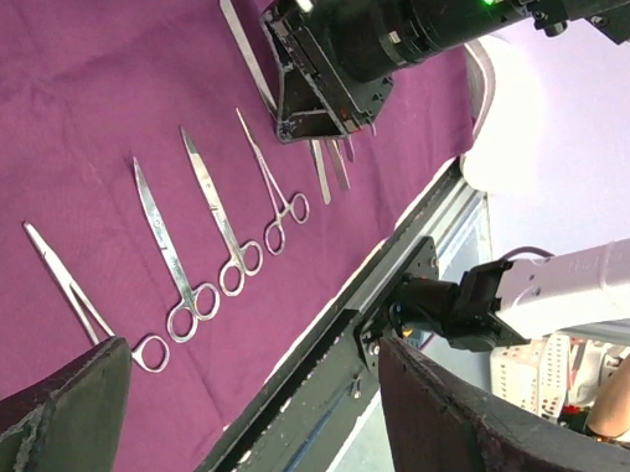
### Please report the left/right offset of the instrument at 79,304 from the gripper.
The sideways correction needed to align the end effector with the instrument at 79,304 is 104mm left.

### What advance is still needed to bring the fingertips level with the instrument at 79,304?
In the pointing direction, the distance still to close between the jaws and the instrument at 79,304 is 113mm.

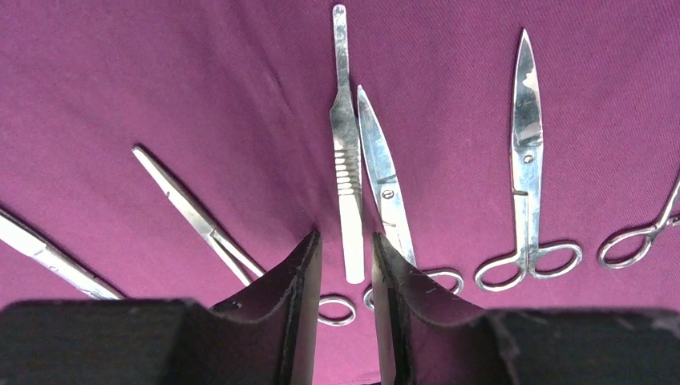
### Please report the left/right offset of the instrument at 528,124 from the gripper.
The sideways correction needed to align the end effector with the instrument at 528,124 is 62mm right.

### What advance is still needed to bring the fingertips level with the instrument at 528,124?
In the pointing direction, the distance still to close between the jaws and the instrument at 528,124 is 12mm.

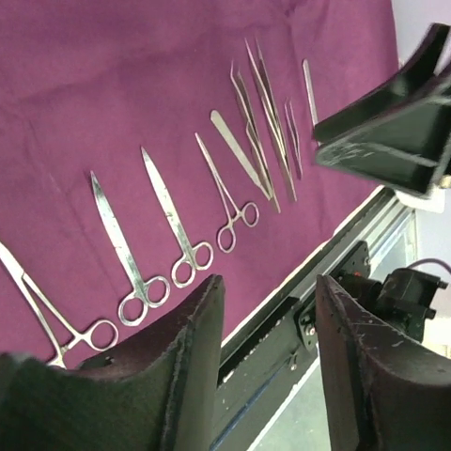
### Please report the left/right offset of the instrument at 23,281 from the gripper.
The sideways correction needed to align the end effector with the instrument at 23,281 is 168mm left.

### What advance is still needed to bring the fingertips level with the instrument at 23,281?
In the pointing direction, the distance still to close between the jaws and the instrument at 23,281 is 67mm.

